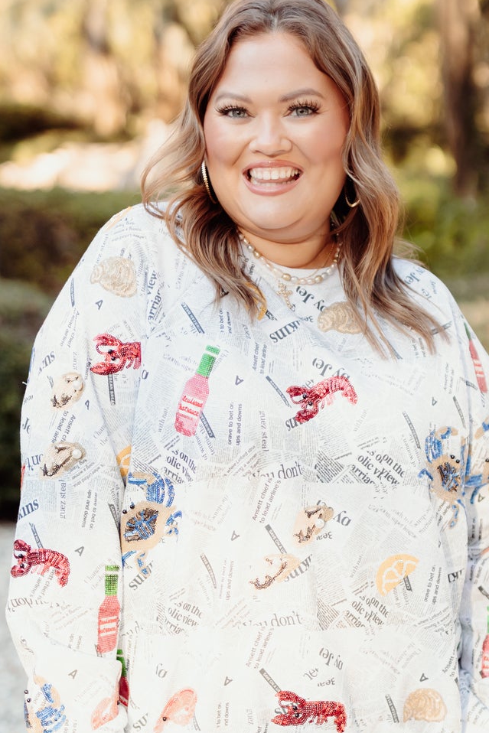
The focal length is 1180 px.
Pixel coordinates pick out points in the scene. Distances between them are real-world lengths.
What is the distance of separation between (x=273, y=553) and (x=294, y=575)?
38mm

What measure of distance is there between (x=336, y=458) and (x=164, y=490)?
0.72 feet

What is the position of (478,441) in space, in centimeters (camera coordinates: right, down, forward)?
(32, 10, 160)

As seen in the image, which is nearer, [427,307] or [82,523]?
[82,523]

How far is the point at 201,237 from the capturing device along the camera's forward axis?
1566 millimetres

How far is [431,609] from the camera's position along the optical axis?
152cm

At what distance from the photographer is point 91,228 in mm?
9232

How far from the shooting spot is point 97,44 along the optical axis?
1963 centimetres

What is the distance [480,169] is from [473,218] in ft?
6.81

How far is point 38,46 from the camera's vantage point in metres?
20.9

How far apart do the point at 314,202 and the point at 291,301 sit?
0.13 metres

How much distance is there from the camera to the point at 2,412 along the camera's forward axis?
18.1ft

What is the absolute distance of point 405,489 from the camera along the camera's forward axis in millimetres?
1499

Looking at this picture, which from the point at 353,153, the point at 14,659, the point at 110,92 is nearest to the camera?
the point at 353,153

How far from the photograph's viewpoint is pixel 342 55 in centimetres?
157

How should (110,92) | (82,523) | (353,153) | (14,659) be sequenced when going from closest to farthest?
(82,523), (353,153), (14,659), (110,92)

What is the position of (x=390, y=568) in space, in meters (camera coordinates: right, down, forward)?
(0.19, 0.26, 1.48)

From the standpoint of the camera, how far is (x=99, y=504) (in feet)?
4.55

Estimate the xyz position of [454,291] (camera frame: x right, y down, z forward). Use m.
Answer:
(1.25, -0.44, 7.05)

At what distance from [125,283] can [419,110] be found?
677 inches

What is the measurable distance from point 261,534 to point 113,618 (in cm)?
20

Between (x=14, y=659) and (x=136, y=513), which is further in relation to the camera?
(x=14, y=659)

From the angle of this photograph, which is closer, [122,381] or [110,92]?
[122,381]
